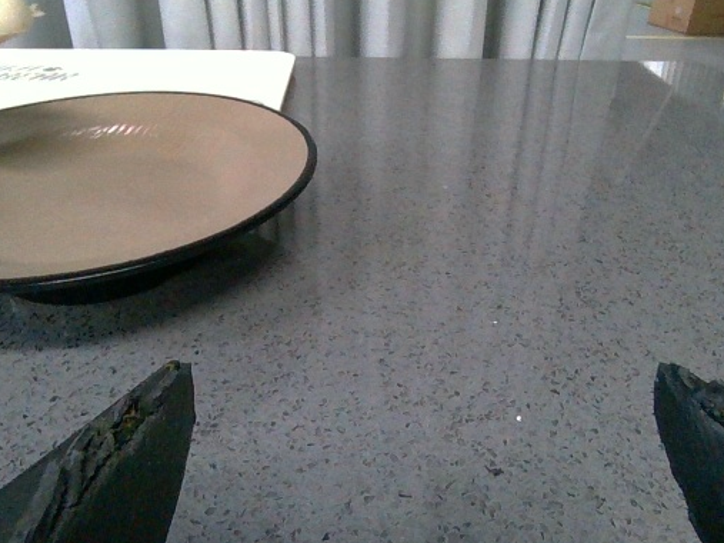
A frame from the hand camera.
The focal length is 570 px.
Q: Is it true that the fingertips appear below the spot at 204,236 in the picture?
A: yes
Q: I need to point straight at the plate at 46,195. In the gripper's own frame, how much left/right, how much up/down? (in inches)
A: 7.0 left, 2.2 down
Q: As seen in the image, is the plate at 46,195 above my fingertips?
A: yes
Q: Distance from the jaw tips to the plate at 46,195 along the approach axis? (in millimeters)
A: 198
